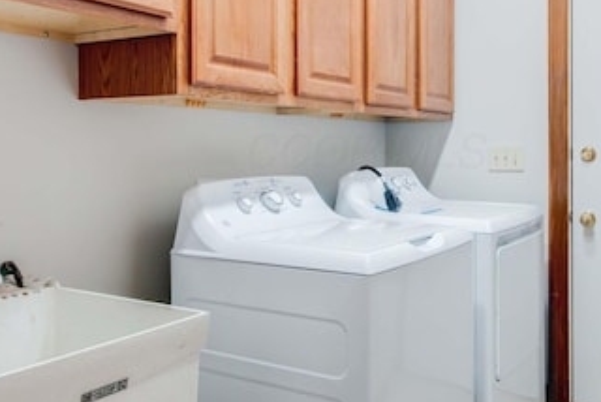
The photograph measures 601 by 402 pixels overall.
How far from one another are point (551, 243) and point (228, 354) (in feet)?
5.23

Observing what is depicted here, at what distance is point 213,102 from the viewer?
2046 mm

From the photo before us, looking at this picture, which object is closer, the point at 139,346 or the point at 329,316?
the point at 139,346

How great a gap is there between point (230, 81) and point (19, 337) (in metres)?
0.76

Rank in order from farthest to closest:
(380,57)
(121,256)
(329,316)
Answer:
(380,57) > (121,256) > (329,316)

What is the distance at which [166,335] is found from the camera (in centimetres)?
116

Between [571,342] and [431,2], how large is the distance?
62.3 inches

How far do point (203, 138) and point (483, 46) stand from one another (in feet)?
4.71

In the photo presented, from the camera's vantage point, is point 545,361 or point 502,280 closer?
point 502,280

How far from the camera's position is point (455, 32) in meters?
2.90

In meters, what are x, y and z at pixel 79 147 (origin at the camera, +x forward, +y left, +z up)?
(1.76, 0.58, 0.15)

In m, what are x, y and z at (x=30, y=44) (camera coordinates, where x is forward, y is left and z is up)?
(1.63, 0.66, 0.39)

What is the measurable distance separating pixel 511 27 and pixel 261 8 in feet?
4.73

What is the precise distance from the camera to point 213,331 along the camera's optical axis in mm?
1765

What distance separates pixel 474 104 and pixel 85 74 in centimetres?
179

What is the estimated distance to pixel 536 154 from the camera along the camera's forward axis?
8.93ft

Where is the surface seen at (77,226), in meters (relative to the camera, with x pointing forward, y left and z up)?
(1.77, 0.58, -0.06)

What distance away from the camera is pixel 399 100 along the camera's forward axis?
97.4 inches

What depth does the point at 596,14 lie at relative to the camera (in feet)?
8.27

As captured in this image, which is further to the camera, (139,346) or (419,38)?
(419,38)

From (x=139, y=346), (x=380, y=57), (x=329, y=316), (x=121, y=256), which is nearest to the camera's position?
(x=139, y=346)

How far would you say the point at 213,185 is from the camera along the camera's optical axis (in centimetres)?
188

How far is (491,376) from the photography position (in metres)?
2.15
